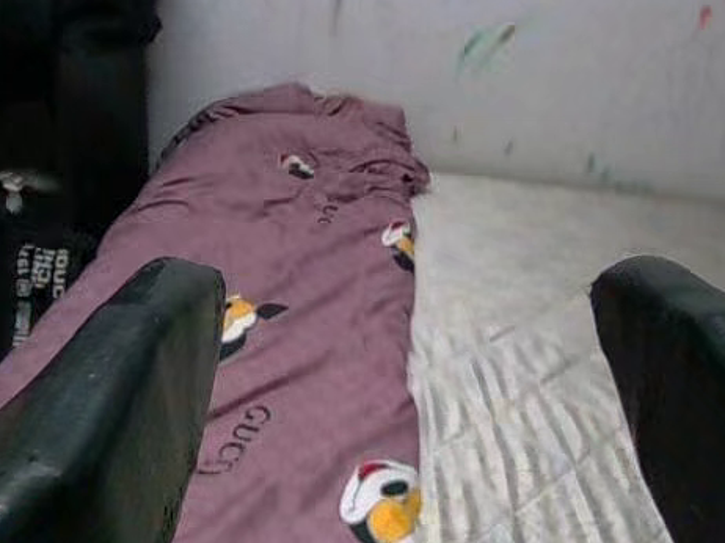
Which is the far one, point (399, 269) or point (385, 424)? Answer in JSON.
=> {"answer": "point (399, 269)"}
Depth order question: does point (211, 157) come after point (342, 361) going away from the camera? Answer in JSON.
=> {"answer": true}
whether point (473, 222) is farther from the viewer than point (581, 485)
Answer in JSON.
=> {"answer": true}
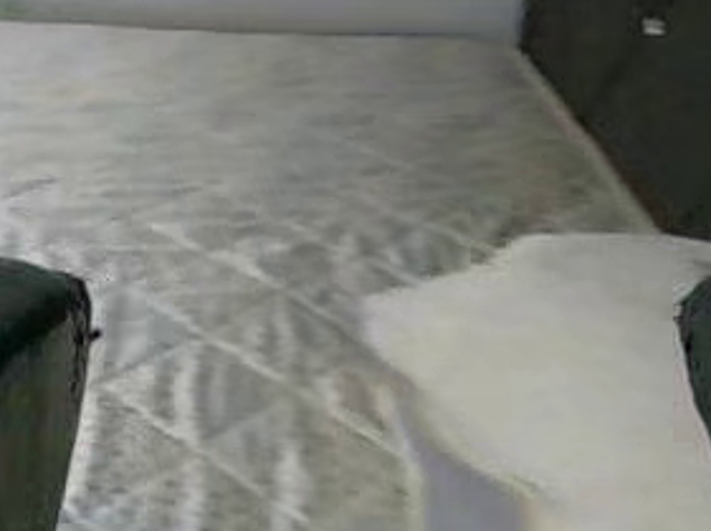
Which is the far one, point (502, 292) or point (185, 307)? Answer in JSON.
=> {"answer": "point (185, 307)"}
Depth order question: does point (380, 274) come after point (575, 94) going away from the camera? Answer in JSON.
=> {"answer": false}
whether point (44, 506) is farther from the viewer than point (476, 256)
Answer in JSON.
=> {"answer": false}
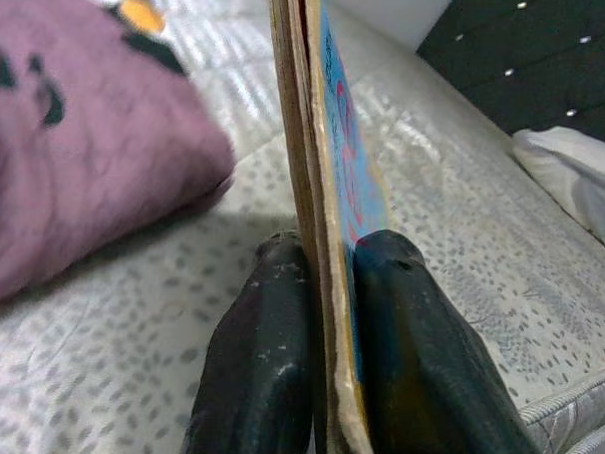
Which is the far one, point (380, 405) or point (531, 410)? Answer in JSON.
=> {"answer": "point (531, 410)"}
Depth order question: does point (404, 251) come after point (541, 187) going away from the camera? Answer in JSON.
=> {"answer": false}
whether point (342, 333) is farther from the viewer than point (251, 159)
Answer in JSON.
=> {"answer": false}
